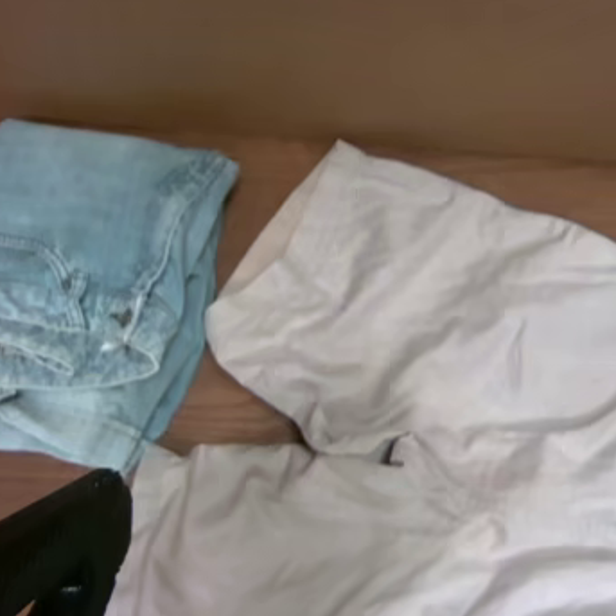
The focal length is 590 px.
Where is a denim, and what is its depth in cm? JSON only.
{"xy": [63, 291], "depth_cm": 48.9}
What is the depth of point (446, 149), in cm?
59.6
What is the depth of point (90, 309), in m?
0.494
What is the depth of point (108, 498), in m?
0.089
